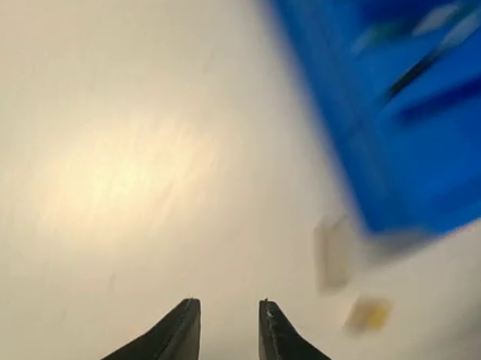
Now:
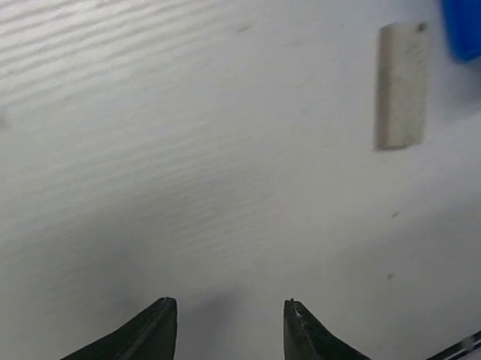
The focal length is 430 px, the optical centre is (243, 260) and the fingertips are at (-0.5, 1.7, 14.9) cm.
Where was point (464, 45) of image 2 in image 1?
[372, 227]
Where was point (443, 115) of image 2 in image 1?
[361, 269]
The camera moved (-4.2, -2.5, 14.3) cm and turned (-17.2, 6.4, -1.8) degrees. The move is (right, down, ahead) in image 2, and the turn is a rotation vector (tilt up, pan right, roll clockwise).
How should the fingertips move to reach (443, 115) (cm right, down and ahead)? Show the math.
Same point in image 1: (361, 269)
Lens distortion: small
Corrected for the turn = (361, 269) rotated by (17.2, -6.4, 1.8) degrees = (316, 141)
Parallax in x = 316 − 443 = -127 px
Pixels from centre = 316 − 243 = 73 px
Depth = (focal length × move right − pixels from centre × move ahead) / parallax = (430 × (-4.2) − 73 × 14.3) / (-127) = (-1806 − 1043.9) / (-127) = -2849.9 / (-127) = 22.4 cm
Right of the camera ≈ 10.5 cm
Down from the camera ≈ -7.7 cm
From the fingertips = (right, down, depth) − fingertips = (10.5, -7.7, 22.4) − (-0.5, 1.7, 14.9) = (11.0, -9.4, 7.5) cm
Between the fingers? no
